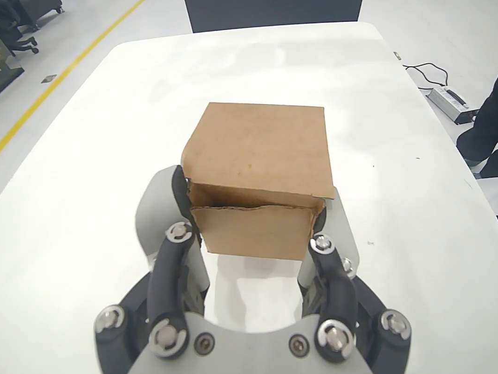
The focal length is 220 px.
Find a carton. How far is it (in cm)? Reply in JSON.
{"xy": [259, 155], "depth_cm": 11.9}
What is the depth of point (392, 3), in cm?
234.7
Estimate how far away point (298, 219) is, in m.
0.12
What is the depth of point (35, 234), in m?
0.24
